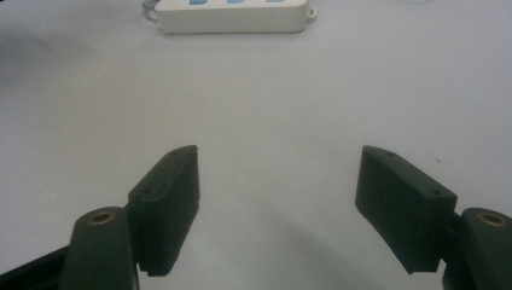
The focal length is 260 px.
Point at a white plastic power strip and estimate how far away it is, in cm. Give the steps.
Pixel: (187, 16)
Edges: (157, 16), (314, 16)
Size in the image = 314 - 157 = 157 px
Real size ~ 17.1 cm
Distance = focal length * real size / size in the image = 260 * 17.1 / 157 = 28.3 cm
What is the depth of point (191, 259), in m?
0.146
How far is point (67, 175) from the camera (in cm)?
19.0
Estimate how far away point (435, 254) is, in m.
0.070
